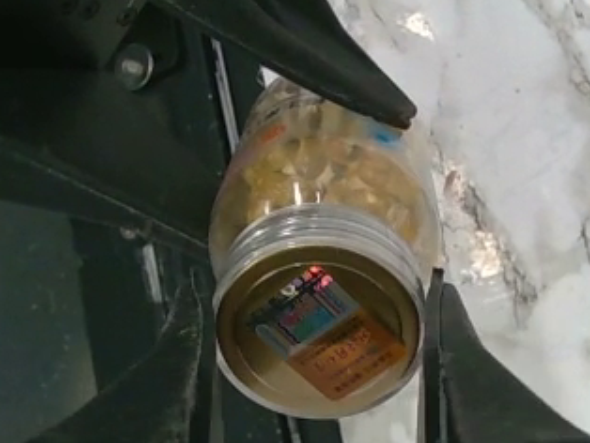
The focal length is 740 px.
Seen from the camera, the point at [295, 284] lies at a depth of 129 millimeters.
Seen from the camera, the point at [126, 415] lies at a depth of 84 millimeters.
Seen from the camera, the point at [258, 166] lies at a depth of 153 millimeters.
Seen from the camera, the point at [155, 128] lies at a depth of 208 millimeters.
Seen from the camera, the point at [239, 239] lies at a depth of 140 millimeters.
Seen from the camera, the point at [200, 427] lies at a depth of 80 millimeters.
